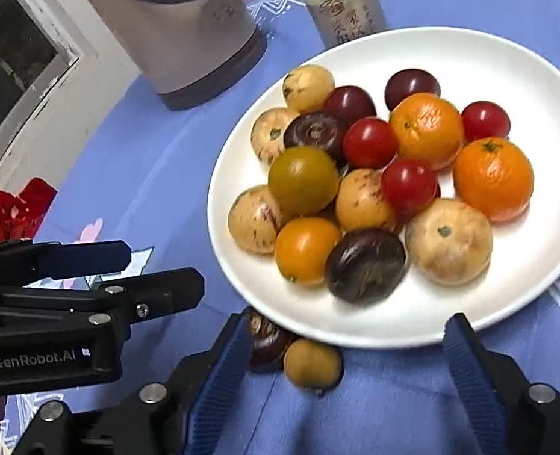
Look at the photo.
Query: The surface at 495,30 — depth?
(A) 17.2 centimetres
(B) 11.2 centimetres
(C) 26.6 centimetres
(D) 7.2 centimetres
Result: C
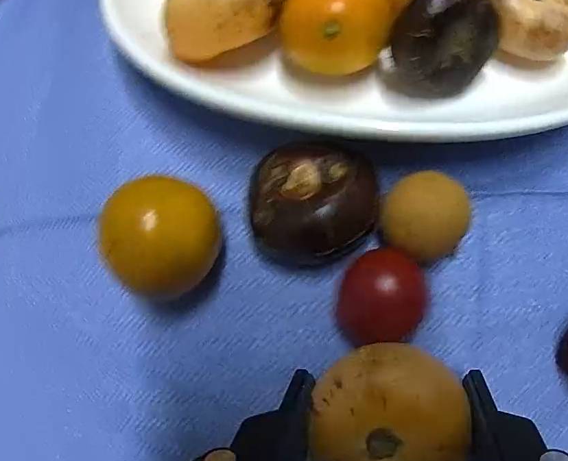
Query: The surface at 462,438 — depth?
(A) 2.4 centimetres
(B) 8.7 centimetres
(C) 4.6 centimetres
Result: B
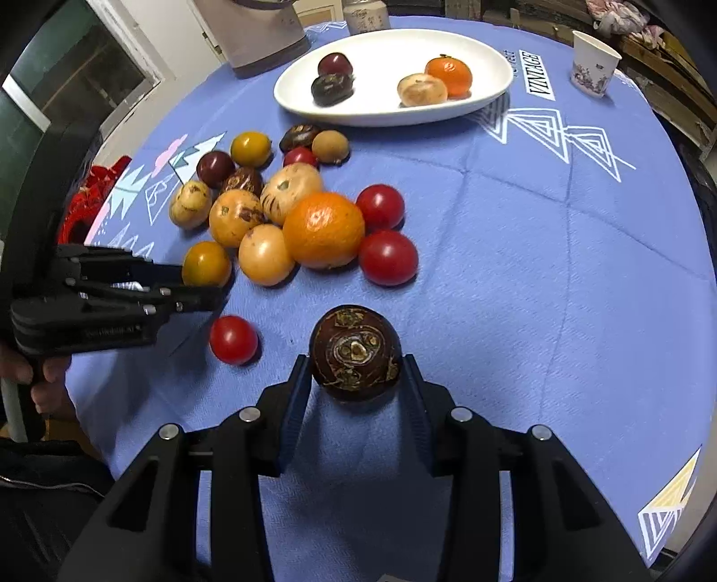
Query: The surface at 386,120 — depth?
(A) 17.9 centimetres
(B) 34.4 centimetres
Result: A
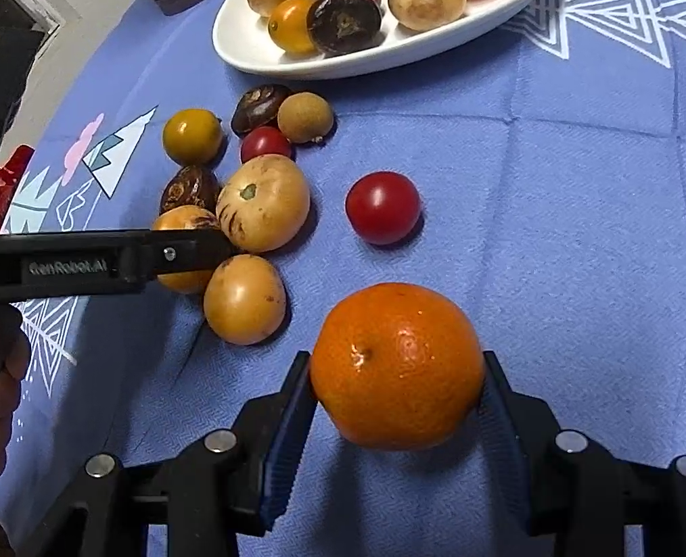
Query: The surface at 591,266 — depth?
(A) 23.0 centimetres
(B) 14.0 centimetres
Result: B
